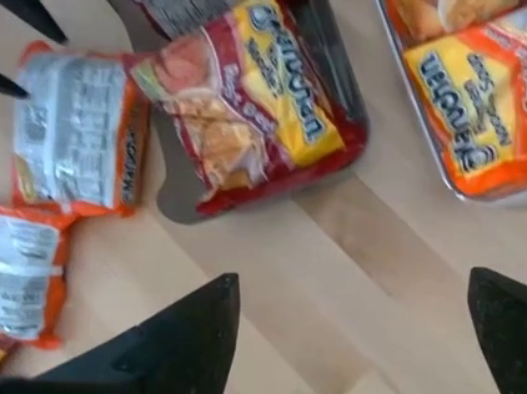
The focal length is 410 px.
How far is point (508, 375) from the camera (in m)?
0.088
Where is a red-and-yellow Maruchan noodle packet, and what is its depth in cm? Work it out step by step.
Position in the image: (81, 119)
Edge pixels: (67, 211), (90, 52)
Size in pixels = √((90 - 67)² + (211 - 52)²) = 161 px
True size ≈ 13.2 cm
Distance = focal length × true size / size in pixels = 410 × 13.2 / 161 = 33.6 cm
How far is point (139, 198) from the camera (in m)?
0.342
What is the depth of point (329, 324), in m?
0.318
